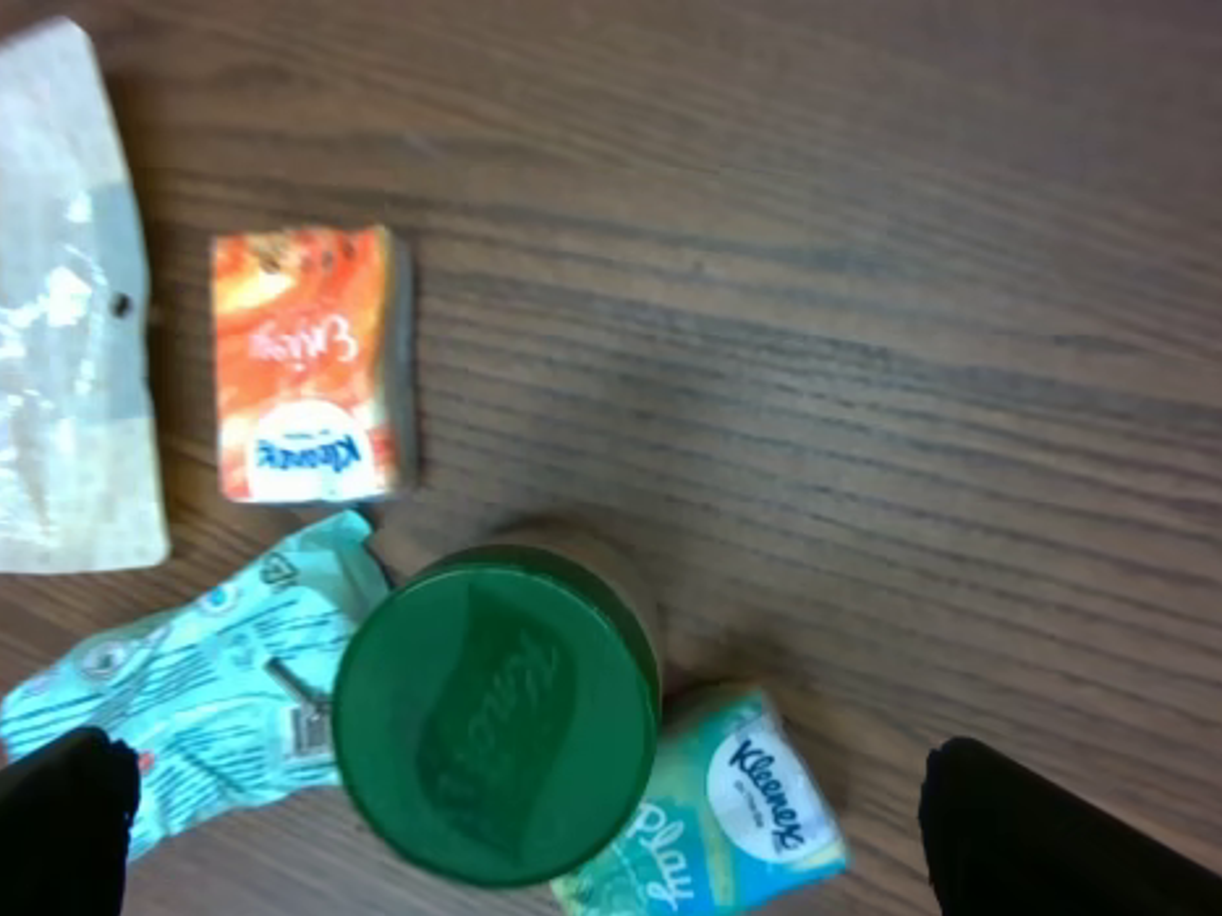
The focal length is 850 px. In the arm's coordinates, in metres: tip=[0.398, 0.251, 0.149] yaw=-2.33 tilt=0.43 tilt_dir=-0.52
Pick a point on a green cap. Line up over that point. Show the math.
Green cap: pixel (495, 697)
Where the gripper would land: (586, 646)
Gap right in the picture ≈ -0.017 m
Gap up in the picture ≈ -0.011 m
Picture right, in the arm's axes = (cos(yaw), sin(yaw)) = (cos(-2.33), sin(-2.33)) = (-0.688, -0.725)
Picture up, in the arm's axes = (-sin(yaw), cos(yaw)) = (0.725, -0.688)
Move = gap right · picture right + gap up · picture up = -0.017 · (-0.688, -0.725) + (-0.011) · (0.725, -0.688) = (0.004, 0.020) m
Goal = tip + move = (0.398, 0.251) + (0.004, 0.020) = (0.402, 0.271) m
Length of the move = √(0.004² + 0.020²) = 0.02040 m
Already lined up (within 0.02 m)? 0.02040 ≥ 0.02, so no
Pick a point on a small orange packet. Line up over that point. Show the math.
Small orange packet: pixel (310, 283)
Where the gripper would land: (586, 646)
Gap right in the picture ≈ -0.079 m
Gap up in the picture ≈ 0.083 m
Picture right, in the arm's axes = (cos(yaw), sin(yaw)) = (cos(-2.33), sin(-2.33)) = (-0.688, -0.725)
Picture up, in the arm's axes = (-sin(yaw), cos(yaw)) = (0.725, -0.688)
Move = gap right · picture right + gap up · picture up = -0.079 · (-0.688, -0.725) + 0.083 · (0.725, -0.688) = (0.115, 0.000) m
Goal = tip + move = (0.398, 0.251) + (0.115, 0.000) = (0.513, 0.251) m
Length of the move = √(0.115² + 0.000²) = 0.115 m
Already lined up (within 0.02 m)? 0.115 ≥ 0.02, so no
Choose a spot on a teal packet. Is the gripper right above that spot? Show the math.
Teal packet: pixel (200, 681)
Where the gripper would land: (586, 646)
Gap right in the picture ≈ -0.112 m
Gap up in the picture ≈ -0.026 m
Picture right, in the arm's axes = (cos(yaw), sin(yaw)) = (cos(-2.33), sin(-2.33)) = (-0.688, -0.725)
Picture up, in the arm's axes = (-sin(yaw), cos(yaw)) = (0.725, -0.688)
Move = gap right · picture right + gap up · picture up = -0.112 · (-0.688, -0.725) + (-0.026) · (0.725, -0.688) = (0.058, 0.099) m
Goal = tip + move = (0.398, 0.251) + (0.058, 0.099) = (0.456, 0.350) m
Length of the move = √(0.058² + 0.099²) = 0.115 m
Lined up (within 0.02 m)? 0.115 ≥ 0.02, so no
